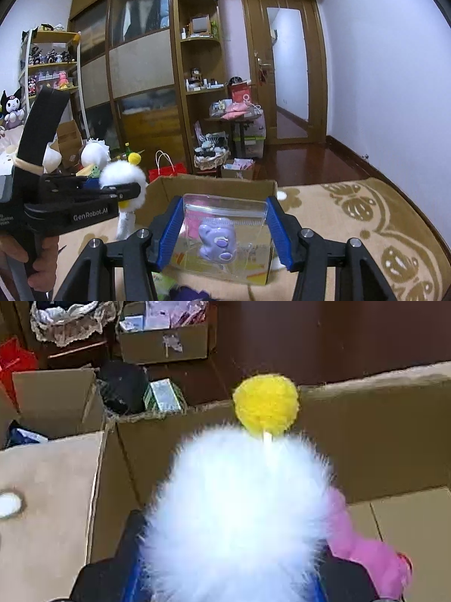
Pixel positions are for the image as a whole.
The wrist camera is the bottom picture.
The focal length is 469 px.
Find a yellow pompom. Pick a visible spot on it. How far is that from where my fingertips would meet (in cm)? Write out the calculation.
Where the fingertips would meet: at (222, 526), depth ≈ 13.1 cm
Yellow pompom: at (265, 403), depth ≈ 11.0 cm
Forward = object depth − fingertip depth = 11.0 − 13.1 = -2.1 cm
Right of the fingertips ≈ 1.0 cm
Down from the fingertips ≈ -3.5 cm
Distance = √(forward² + right² + down²) = √((-2.1)² + 1.0² + (-3.5)²) = 4.2 cm
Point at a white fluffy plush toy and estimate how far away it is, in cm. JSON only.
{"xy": [241, 538], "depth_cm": 8.5}
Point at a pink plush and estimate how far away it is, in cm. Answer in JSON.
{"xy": [366, 545], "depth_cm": 24.9}
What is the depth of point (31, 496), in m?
0.358
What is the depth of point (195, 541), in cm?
8.6
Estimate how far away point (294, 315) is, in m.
1.494
